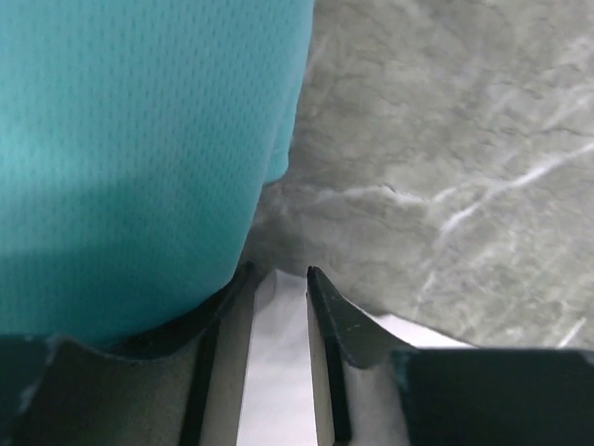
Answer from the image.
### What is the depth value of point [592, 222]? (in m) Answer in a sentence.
Point [592, 222] appears at a camera distance of 0.198 m.

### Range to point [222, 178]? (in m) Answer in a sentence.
From the viewpoint of this photo, point [222, 178] is 0.088 m away.

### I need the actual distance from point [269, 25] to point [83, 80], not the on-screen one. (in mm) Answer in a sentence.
Point [83, 80] lies at a distance from point [269, 25] of about 36 mm.

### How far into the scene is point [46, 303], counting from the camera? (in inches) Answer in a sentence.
From the lens, point [46, 303] is about 3.1 in away.

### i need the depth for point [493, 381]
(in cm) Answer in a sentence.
In this image, the depth of point [493, 381] is roughly 3.2 cm.

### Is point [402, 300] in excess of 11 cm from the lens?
Yes

